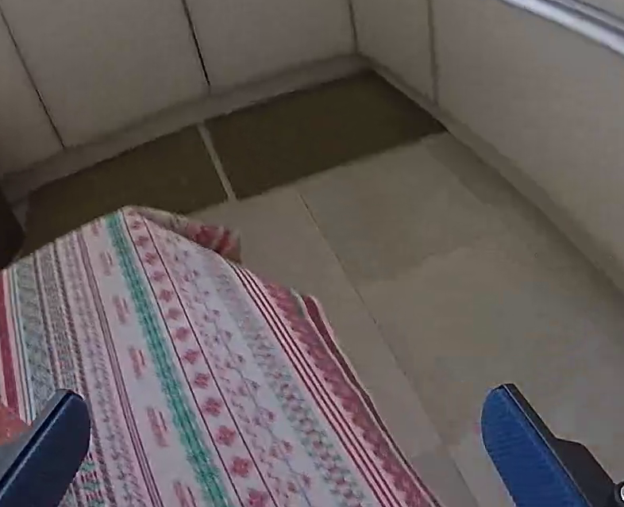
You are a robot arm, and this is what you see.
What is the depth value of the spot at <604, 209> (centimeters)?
Roughly 59.2 centimeters from the viewpoint.

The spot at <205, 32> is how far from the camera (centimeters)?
105.8 centimeters from the camera.

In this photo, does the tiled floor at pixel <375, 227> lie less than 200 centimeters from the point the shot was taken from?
yep

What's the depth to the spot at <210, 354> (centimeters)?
I'd say 39.8 centimeters.

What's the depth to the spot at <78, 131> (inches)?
Around 43.1 inches.

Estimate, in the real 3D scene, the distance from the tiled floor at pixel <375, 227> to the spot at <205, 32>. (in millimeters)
Just about 630 millimeters.

